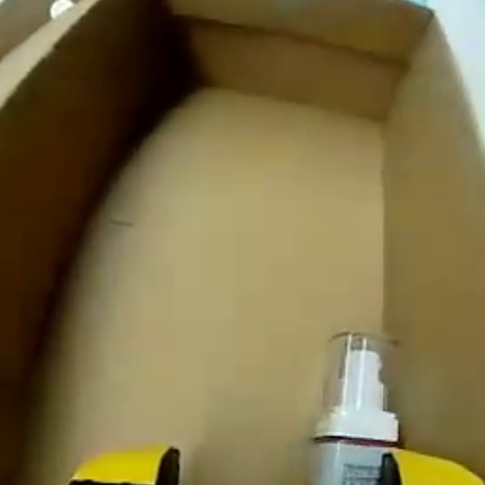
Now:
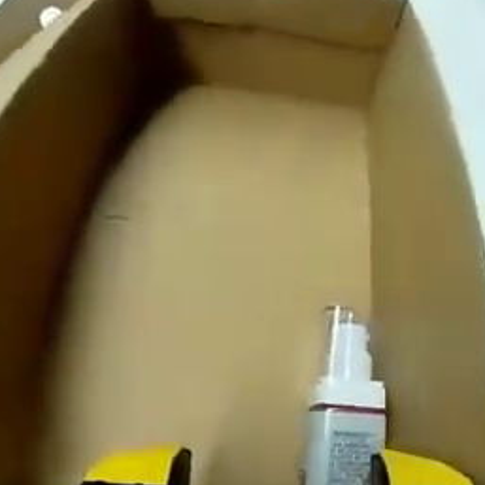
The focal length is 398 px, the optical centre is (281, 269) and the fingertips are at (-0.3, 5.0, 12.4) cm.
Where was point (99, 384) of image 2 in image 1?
[94, 388]
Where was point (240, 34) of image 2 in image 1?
[257, 38]
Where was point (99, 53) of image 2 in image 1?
[109, 48]
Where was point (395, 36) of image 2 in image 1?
[417, 48]
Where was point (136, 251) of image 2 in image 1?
[141, 257]
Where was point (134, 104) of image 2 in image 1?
[146, 103]
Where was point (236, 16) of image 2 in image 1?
[255, 18]
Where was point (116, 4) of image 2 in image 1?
out of view
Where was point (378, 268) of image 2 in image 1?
[391, 287]
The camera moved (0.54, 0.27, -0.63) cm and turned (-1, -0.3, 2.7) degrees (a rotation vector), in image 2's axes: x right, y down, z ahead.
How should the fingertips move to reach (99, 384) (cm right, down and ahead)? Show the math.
In image 1: (94, 388)
Lens distortion: too large to triangulate
Depth by eye ~ 15.2 cm
Right of the camera ~ -7.8 cm
Down from the camera ~ 4.9 cm
From the fingertips = (right, down, depth) - fingertips = (-7.8, 4.9, 15.2) - (-0.3, 5.0, 12.4) = (-7.5, -0.1, 2.8) cm
Is that point where the fingertips would close? no
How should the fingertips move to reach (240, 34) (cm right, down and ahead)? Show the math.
In image 1: (257, 38)
Lens distortion: too large to triangulate
Depth by eye ~ 19.9 cm
Right of the camera ~ -2.4 cm
Down from the camera ~ -13.5 cm
From the fingertips = (right, down, depth) - fingertips = (-2.4, -13.5, 19.9) - (-0.3, 5.0, 12.4) = (-2.1, -18.5, 7.5) cm
Is that point where the fingertips would close? no
